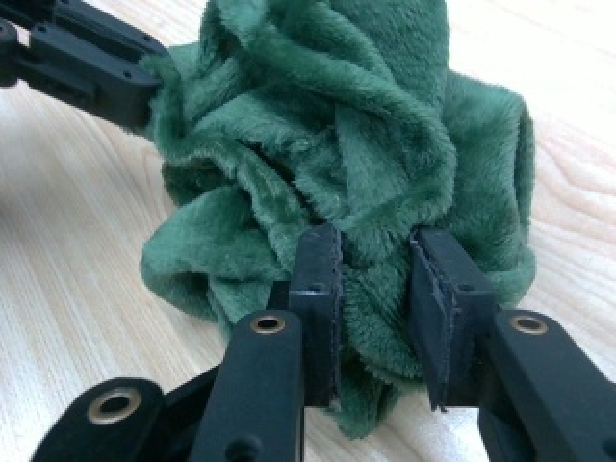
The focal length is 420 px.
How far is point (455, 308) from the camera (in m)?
0.070
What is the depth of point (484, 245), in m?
0.097
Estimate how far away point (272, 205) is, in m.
0.121
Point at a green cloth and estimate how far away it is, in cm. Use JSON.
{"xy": [320, 126], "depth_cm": 12.7}
